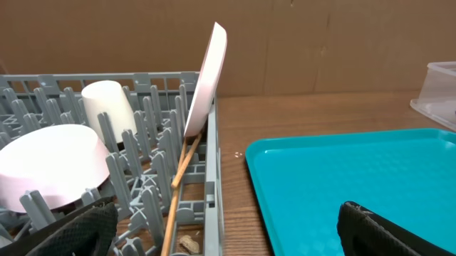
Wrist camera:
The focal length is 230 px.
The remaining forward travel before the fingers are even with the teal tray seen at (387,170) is 0.23 meters.
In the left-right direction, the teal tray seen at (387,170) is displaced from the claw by 0.25 meters right.
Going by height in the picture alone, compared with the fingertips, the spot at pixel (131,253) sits lower.
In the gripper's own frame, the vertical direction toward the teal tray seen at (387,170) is down.
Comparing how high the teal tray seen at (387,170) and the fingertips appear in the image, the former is higher.
